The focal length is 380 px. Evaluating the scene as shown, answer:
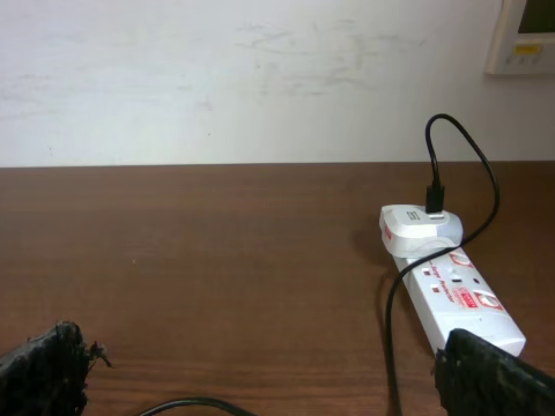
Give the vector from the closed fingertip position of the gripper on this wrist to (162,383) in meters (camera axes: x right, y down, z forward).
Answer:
(-0.081, 0.093, 0.175)

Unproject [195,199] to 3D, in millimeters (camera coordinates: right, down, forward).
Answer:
(-114, -12, 520)

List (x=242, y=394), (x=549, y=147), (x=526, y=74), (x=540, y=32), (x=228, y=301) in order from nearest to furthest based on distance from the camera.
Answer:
(x=242, y=394) < (x=228, y=301) < (x=540, y=32) < (x=526, y=74) < (x=549, y=147)

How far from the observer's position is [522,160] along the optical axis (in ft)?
2.10

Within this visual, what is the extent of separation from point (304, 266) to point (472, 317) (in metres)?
0.16

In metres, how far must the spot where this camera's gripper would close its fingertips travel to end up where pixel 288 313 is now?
0.24

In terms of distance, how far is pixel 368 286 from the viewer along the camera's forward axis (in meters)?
0.36

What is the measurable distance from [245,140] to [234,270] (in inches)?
11.17

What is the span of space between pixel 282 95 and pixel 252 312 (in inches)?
14.13

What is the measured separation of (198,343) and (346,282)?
5.98 inches

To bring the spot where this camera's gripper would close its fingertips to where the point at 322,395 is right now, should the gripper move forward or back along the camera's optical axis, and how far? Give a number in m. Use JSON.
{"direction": "forward", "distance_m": 0.169}

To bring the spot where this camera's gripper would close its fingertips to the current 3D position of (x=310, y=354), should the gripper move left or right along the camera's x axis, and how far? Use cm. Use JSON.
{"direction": "right", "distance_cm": 2.9}

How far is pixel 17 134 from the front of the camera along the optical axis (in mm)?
591

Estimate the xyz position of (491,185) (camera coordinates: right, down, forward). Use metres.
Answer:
(0.315, -0.033, 0.558)

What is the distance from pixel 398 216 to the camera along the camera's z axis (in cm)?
36.3

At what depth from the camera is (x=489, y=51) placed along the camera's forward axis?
0.55m

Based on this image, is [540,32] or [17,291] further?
[540,32]

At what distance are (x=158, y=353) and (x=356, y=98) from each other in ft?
1.50

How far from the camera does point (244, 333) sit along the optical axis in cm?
31.2

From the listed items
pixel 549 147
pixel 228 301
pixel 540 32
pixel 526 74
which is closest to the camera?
pixel 228 301

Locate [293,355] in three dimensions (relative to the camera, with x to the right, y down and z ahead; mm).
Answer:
(12, 115, 294)

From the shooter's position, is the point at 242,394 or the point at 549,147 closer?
the point at 242,394

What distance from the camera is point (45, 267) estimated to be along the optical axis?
1.268 ft

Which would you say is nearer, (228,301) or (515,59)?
(228,301)

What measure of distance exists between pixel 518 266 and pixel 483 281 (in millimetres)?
85

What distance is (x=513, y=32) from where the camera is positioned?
1.729ft

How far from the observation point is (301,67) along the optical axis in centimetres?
55.5
